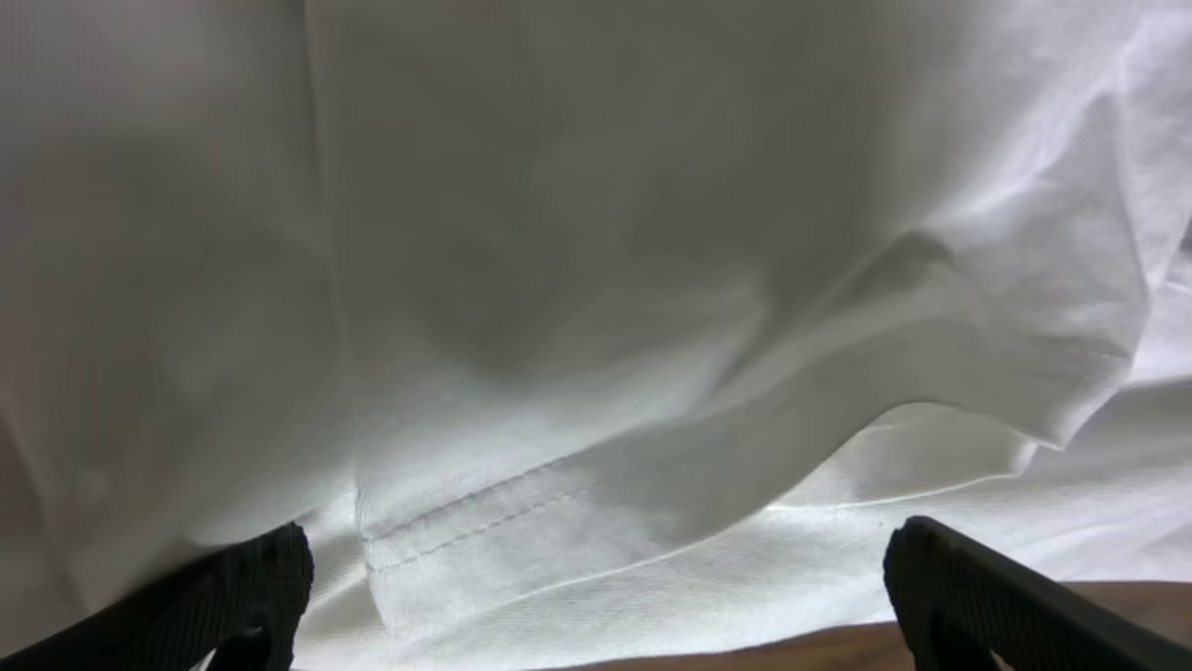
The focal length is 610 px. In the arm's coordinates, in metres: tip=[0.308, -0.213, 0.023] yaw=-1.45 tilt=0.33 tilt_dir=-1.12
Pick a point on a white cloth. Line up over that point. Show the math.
White cloth: pixel (481, 273)
Where the gripper would land: (556, 469)
Error right in the picture: about -0.012 m
Error up in the picture: about 0.041 m
Picture right, in the arm's axes = (cos(yaw), sin(yaw)) = (cos(-1.45), sin(-1.45)) = (0.121, -0.993)
Picture up, in the arm's axes = (-sin(yaw), cos(yaw)) = (0.993, 0.121)
Move = error right * picture right + error up * picture up = -0.012 * (0.121, -0.993) + 0.041 * (0.993, 0.121) = (0.039, 0.017) m
Target = tip + move = (0.308, -0.213) + (0.039, 0.017) = (0.347, -0.196) m
Distance to move = sqrt(0.039^2 + 0.017^2) = 0.043 m
Lined up before the move (within 0.02 m)? 0.043 >= 0.02, so no
